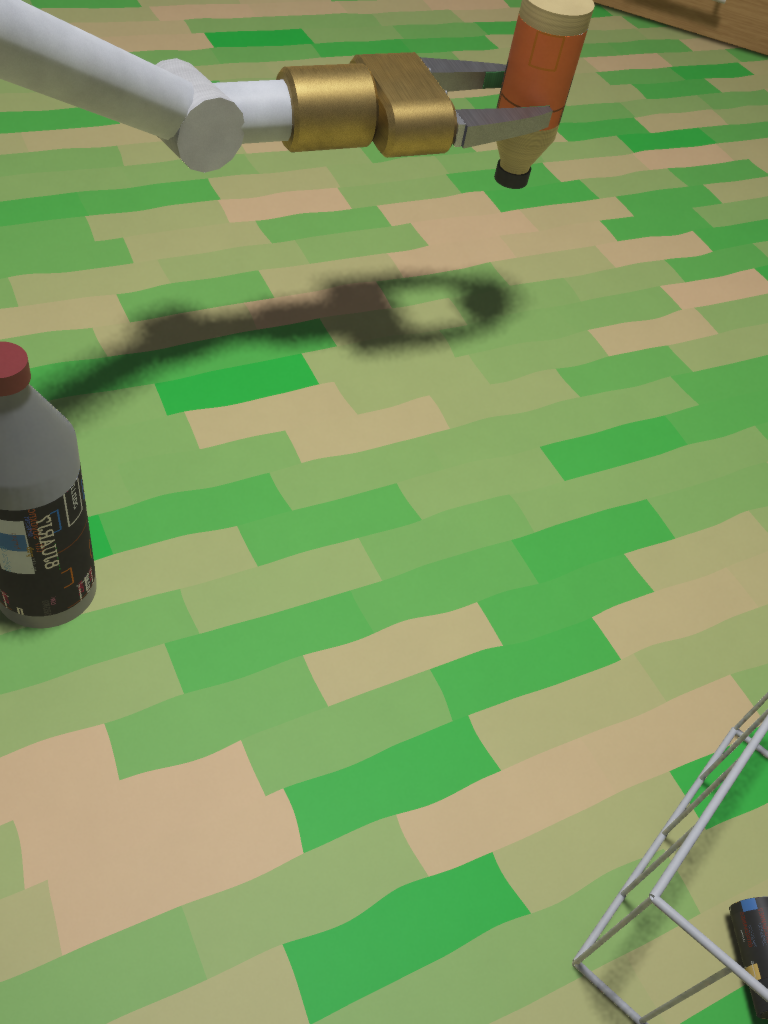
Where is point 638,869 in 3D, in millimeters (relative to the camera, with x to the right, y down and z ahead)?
(163, 229, 588)

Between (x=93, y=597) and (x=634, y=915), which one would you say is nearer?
(x=634, y=915)

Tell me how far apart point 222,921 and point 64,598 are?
0.234 m

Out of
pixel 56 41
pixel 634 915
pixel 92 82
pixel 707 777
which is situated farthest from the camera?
pixel 707 777

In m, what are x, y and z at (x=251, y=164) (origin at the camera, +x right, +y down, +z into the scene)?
(-0.153, -0.401, 1.060)

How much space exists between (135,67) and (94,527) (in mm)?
322

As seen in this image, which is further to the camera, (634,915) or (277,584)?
(277,584)

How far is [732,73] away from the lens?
57.06 inches

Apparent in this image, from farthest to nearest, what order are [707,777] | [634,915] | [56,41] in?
[707,777] > [56,41] > [634,915]

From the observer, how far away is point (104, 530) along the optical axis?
0.699m

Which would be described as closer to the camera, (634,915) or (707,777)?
(634,915)

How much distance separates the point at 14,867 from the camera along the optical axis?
53.6 centimetres

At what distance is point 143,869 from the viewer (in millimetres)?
546

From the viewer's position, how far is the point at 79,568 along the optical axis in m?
0.615

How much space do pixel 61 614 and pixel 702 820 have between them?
16.83 inches

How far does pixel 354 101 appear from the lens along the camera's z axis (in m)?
0.672

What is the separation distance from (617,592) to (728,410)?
11.12 inches

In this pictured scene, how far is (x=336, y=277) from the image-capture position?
3.109 feet

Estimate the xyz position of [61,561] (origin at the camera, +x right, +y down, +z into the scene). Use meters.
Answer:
(-0.208, 0.032, 0.593)

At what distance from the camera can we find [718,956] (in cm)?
44.1

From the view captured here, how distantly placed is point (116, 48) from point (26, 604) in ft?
1.172

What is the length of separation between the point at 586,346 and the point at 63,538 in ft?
1.889

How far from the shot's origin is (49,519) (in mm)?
558
